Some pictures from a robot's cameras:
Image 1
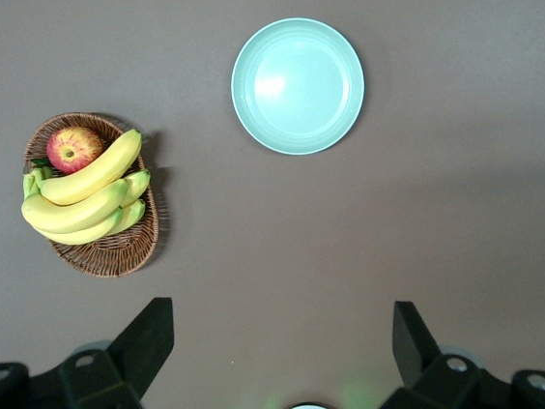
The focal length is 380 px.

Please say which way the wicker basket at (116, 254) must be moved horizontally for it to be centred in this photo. right
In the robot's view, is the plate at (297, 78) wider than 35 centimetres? No
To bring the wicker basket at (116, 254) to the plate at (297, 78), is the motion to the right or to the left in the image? right
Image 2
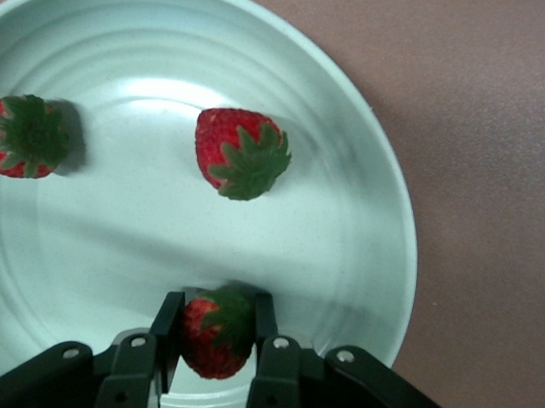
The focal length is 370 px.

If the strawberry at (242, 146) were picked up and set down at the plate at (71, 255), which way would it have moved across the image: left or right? left
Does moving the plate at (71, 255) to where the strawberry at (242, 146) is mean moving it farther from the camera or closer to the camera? closer
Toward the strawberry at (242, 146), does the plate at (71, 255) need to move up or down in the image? up
